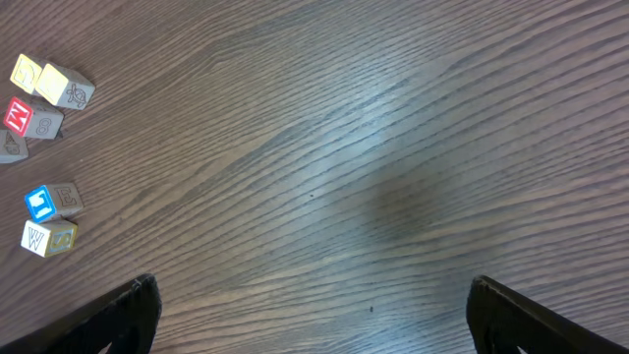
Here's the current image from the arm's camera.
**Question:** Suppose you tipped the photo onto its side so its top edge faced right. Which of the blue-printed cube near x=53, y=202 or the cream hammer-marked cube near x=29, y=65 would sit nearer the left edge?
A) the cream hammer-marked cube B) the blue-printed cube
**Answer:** B) the blue-printed cube

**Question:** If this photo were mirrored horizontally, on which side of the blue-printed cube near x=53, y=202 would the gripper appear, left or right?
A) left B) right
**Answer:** A) left

